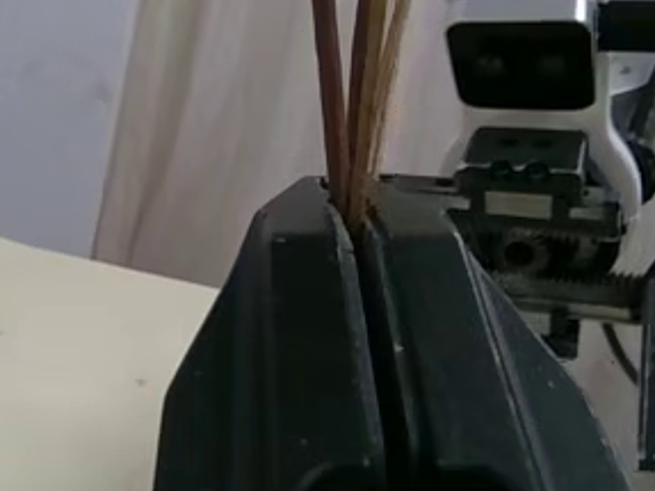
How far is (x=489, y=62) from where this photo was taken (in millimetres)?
254

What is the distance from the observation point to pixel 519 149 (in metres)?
0.26

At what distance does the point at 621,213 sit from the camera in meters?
0.26

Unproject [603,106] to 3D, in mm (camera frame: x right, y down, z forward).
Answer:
(77, -40, 258)

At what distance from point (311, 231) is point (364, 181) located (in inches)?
0.45

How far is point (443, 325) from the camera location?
0.234 ft

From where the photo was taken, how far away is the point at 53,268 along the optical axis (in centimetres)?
72.4

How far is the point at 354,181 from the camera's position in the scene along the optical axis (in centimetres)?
9.0

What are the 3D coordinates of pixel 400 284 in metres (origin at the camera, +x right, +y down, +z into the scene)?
(0.006, 0.003, 0.074)

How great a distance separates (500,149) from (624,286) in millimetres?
51

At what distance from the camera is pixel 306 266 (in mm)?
76

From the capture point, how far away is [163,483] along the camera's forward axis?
6.6cm

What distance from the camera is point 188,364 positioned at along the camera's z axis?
0.241 ft

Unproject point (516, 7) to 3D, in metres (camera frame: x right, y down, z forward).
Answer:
(0.051, -0.064, 0.243)
